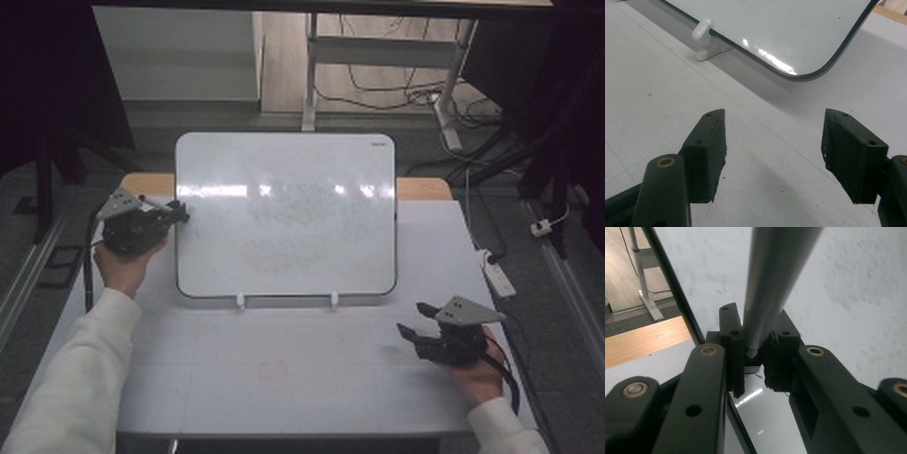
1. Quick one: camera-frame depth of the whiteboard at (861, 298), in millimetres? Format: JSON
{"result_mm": 216}
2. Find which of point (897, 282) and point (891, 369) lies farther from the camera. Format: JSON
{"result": "point (897, 282)"}
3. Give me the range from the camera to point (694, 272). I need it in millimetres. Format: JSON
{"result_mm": 122}
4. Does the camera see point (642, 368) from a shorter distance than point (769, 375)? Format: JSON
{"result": false}
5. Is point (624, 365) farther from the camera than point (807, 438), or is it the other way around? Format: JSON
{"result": "point (624, 365)"}
